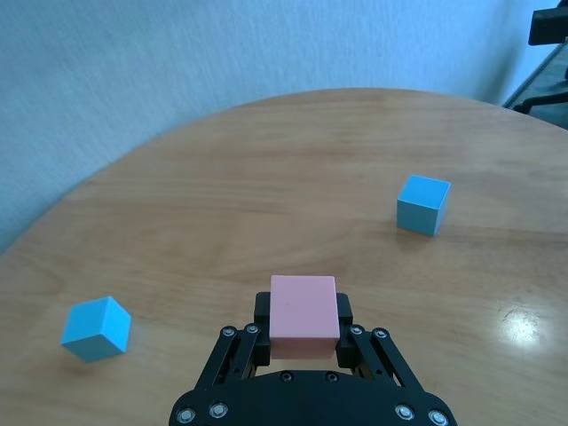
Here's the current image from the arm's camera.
camera depth of the pink block located at <303, 316>:
0.148m
range to the surface at <332, 407>:
0.097m
which farther the surface at <372, 398> or the surface at <556, 273>:
the surface at <556, 273>
camera range to the surface at <162, 248>:
0.316m
